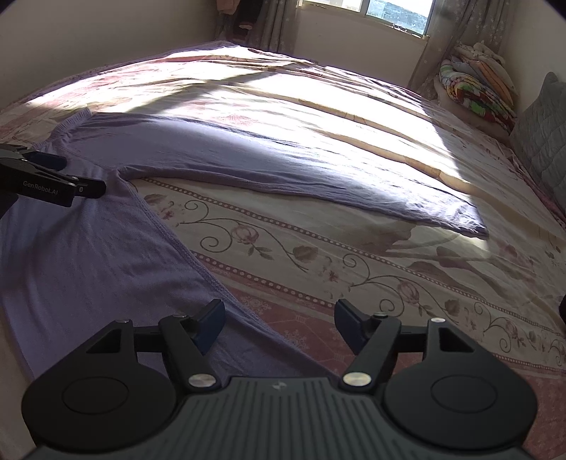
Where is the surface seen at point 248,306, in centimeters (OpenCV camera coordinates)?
(-2.1, 4.6, 17.9)

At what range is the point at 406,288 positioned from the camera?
0.216 metres

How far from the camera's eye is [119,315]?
14.9cm

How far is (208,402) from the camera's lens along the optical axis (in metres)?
0.048

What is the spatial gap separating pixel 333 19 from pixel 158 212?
2584mm

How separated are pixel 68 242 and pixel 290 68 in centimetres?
103.0

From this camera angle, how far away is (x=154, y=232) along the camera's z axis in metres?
0.203

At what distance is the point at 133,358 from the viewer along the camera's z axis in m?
0.060

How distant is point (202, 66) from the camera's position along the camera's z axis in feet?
2.507

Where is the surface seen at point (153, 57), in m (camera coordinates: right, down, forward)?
(-0.575, -0.841, 0.895)

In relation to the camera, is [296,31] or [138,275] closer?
[138,275]

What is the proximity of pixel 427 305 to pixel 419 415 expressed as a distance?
200 millimetres

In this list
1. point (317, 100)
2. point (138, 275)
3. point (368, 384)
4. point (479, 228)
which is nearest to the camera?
point (368, 384)

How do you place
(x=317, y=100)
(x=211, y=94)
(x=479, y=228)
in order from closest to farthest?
(x=479, y=228) → (x=211, y=94) → (x=317, y=100)

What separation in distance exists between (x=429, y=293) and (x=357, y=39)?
253.3 centimetres

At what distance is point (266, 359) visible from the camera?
15.1cm

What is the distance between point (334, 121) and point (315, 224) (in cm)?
35.0

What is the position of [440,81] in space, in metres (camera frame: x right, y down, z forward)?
(1.296, -1.271, 1.519)

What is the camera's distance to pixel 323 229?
252 millimetres

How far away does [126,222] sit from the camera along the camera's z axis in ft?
0.672

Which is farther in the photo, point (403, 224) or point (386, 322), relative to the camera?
point (403, 224)

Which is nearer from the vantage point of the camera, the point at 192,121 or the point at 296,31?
the point at 192,121

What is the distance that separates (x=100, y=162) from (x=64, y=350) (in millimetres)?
235
